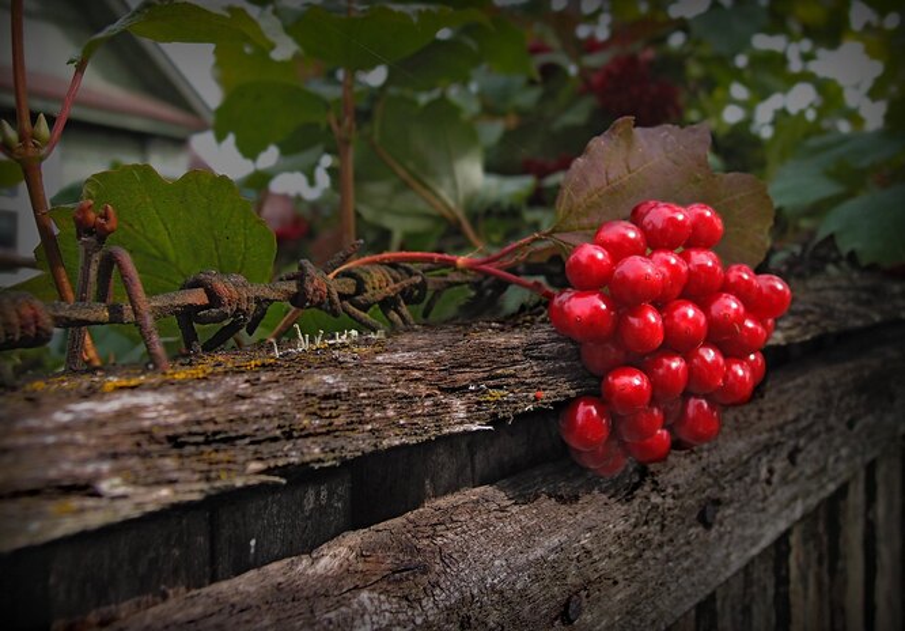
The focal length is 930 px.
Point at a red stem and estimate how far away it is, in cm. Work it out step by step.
Pixel: (65, 106)
Edges: (46, 157), (83, 59)
Span in the image = sqrt((83 - 46)**2 + (157 - 59)**2) = 105 px
Physical span ~ 1.9 cm
Distance from the camera = focal length * physical span / span in the image = 930 * 1.9 / 105 = 16.8 cm
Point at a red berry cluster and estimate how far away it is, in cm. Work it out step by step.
Pixel: (661, 333)
Edges: (617, 472), (696, 206)
Span in the image = sqrt((696 - 617)**2 + (472 - 206)**2) = 277 px
Physical span ~ 5.8 cm
Distance from the camera = focal length * physical span / span in the image = 930 * 5.8 / 277 = 19.5 cm
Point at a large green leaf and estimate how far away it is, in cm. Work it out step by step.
Pixel: (171, 227)
Edges: (55, 222), (272, 233)
Span in the image = sqrt((272 - 55)**2 + (233 - 222)**2) = 217 px
Physical span ~ 4.3 cm
Distance from the camera = focal length * physical span / span in the image = 930 * 4.3 / 217 = 18.4 cm
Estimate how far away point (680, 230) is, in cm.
19.4
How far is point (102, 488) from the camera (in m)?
0.136
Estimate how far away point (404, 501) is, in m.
0.191
